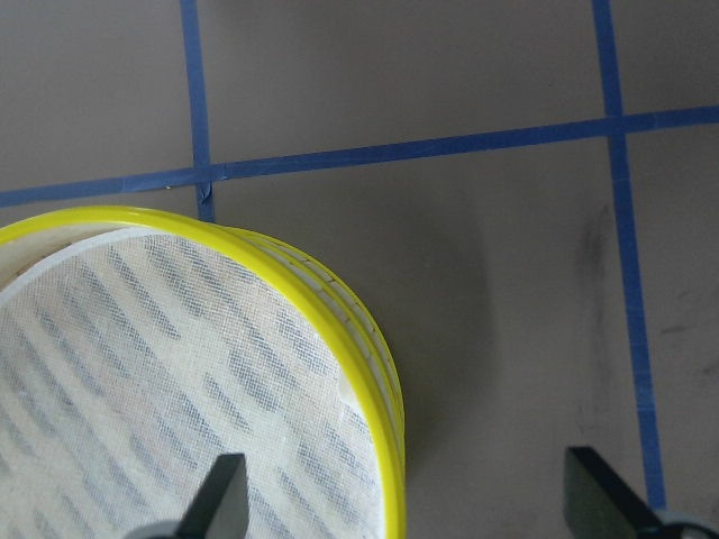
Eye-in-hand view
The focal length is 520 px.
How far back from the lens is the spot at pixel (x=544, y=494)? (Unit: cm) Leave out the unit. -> 29.4
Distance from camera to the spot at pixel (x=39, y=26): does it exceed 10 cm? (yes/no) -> yes
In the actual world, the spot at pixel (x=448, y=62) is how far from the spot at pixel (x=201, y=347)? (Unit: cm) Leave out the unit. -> 20.8
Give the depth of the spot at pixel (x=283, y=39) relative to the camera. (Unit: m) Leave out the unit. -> 0.307
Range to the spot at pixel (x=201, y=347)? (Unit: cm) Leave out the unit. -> 22.1
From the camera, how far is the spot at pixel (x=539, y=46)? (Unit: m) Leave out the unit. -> 0.297
